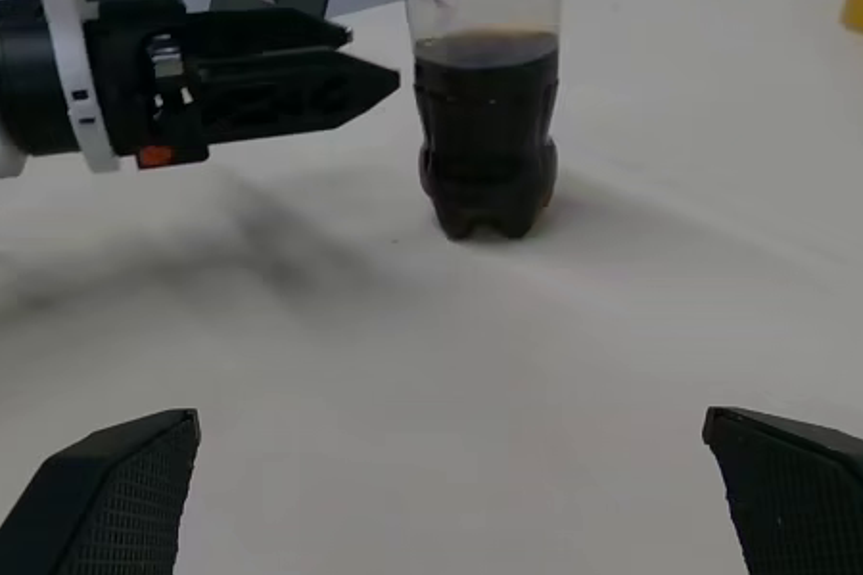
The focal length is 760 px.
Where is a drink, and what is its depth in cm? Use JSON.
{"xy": [486, 83], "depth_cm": 27.9}
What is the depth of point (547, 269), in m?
0.306
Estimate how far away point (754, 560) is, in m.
0.091
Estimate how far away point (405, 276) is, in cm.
31.6
